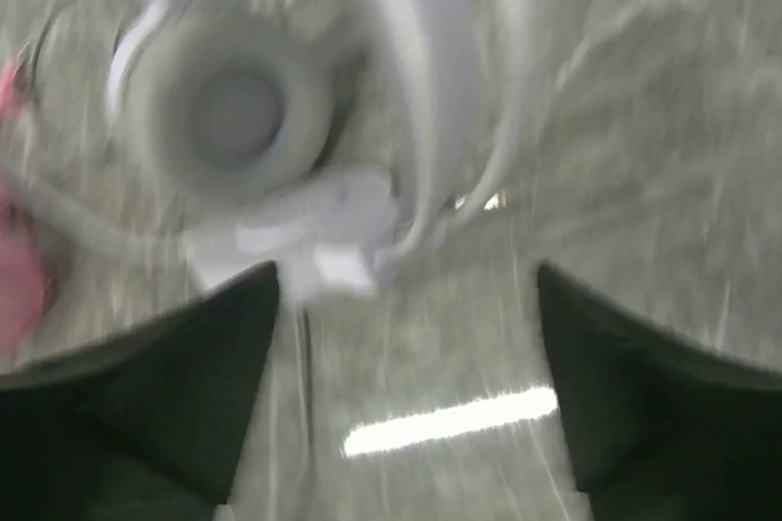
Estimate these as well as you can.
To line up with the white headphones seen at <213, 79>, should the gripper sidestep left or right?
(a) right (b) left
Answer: b
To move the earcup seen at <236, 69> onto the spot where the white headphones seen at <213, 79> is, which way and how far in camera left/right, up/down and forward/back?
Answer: Left 0.4 inches, down 0.2 inches and back 0.2 inches
